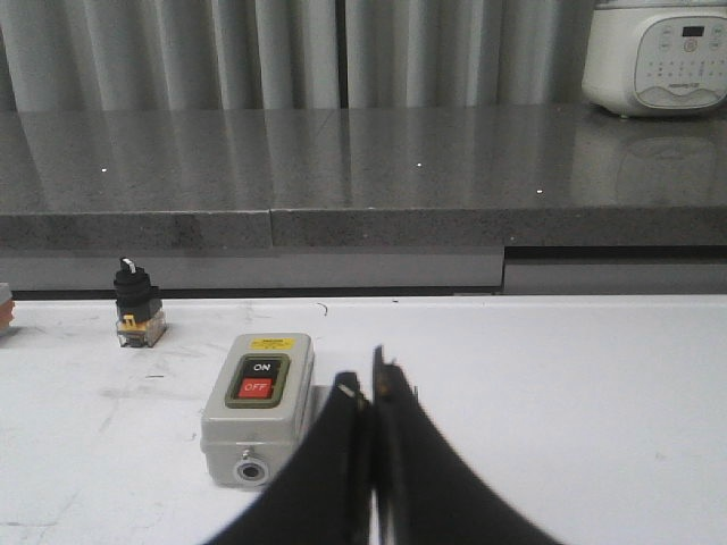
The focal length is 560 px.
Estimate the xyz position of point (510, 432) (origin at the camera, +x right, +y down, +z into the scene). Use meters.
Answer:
(0.101, 0.116, 0.376)

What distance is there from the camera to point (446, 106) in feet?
3.67

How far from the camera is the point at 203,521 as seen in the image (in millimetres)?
316

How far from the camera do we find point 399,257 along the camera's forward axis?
1.808 feet

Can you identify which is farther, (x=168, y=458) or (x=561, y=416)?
(x=561, y=416)

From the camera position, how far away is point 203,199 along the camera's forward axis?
0.56 metres

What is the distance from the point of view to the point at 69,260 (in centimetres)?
55.9

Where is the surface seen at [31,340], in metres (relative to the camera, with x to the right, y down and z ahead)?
(-0.293, 0.072, 0.502)

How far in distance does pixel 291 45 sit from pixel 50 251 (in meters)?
0.69

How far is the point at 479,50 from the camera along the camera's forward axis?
1041 millimetres

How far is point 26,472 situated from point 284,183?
35.6cm

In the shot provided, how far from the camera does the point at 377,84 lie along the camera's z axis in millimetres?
1096

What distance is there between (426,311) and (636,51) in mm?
565

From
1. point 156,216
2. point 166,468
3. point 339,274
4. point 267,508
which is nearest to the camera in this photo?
point 267,508

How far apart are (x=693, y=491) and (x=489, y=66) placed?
0.89 m

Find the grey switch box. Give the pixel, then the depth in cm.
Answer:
(258, 402), 32.6 cm

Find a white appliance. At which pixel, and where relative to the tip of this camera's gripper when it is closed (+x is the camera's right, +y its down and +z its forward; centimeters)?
(659,55), offset (42.9, -32.7, 69.8)

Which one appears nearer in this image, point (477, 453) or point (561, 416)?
point (477, 453)

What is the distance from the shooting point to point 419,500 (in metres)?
0.07
